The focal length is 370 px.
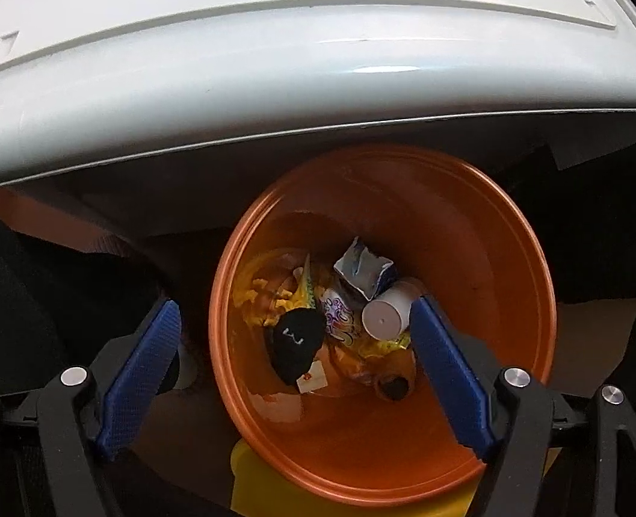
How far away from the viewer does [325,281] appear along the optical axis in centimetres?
43.5

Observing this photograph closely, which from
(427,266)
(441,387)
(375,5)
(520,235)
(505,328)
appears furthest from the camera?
(427,266)

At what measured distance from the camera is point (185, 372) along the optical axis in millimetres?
394

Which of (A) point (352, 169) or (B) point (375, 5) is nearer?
(B) point (375, 5)

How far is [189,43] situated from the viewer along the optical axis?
0.148 meters

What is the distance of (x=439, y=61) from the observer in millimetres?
154

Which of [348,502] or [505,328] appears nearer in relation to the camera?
[348,502]

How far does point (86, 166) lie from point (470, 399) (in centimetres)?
17.6

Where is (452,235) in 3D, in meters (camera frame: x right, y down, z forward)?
(0.120, -0.018, 0.314)

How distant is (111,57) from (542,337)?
1.051ft

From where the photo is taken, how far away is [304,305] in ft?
1.410

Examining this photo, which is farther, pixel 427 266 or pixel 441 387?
pixel 427 266

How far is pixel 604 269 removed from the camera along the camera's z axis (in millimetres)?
289

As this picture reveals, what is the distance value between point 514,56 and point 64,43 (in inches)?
9.94

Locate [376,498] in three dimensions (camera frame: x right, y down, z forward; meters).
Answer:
(0.038, 0.151, 0.194)

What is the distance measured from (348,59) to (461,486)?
26.4cm

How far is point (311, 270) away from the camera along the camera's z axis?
44.5 cm

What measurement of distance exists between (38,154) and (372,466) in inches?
10.98

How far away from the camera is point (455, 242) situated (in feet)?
1.042

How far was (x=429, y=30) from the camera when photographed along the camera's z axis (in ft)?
0.533

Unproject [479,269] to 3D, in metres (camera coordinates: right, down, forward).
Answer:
(0.140, 0.013, 0.301)

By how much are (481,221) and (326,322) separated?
21.0 centimetres

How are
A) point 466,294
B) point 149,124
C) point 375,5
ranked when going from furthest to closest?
point 466,294 > point 375,5 > point 149,124
